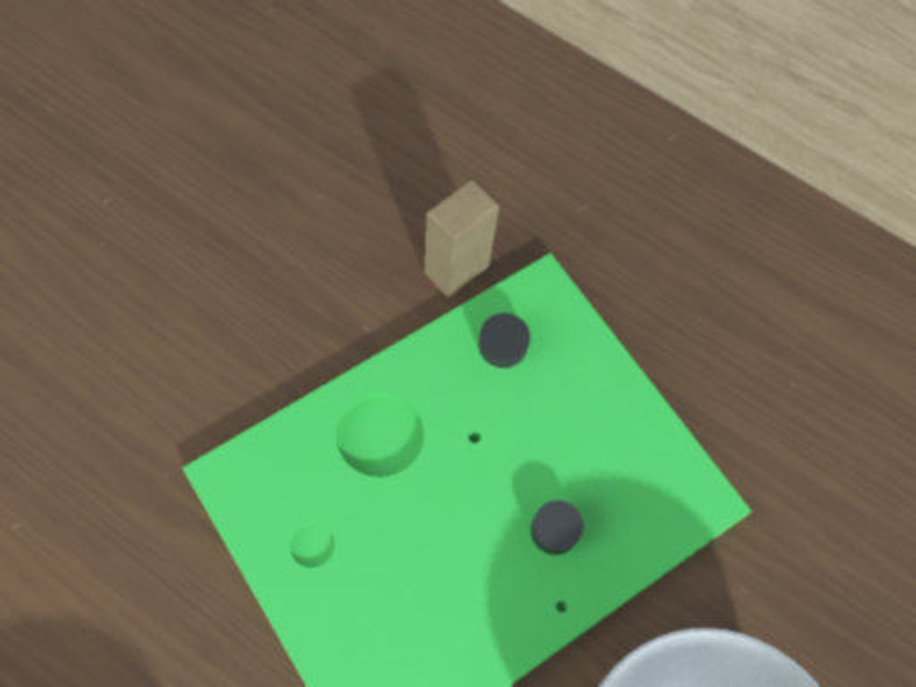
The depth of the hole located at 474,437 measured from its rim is 7 mm.
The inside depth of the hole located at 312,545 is 3 mm.
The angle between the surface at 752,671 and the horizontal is 67 deg.
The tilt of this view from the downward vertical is 23 deg.
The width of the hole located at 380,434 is 40 mm.
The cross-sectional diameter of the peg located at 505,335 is 24 mm.
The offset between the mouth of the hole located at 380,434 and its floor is 6 mm.
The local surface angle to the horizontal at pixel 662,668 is 58 deg.
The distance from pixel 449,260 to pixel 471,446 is 86 mm.
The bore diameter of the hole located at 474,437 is 6 mm.
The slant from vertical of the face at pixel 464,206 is 90 deg.
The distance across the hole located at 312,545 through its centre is 20 mm.
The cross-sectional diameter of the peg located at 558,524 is 22 mm.
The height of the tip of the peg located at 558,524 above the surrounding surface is 13 mm.
